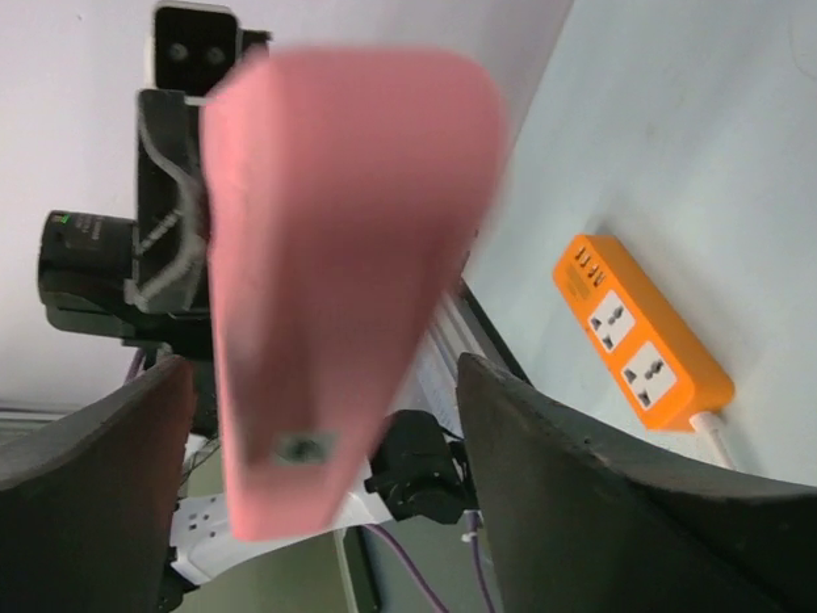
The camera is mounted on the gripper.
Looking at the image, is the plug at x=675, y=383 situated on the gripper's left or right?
Right.
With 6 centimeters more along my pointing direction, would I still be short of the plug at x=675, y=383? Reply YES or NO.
YES.
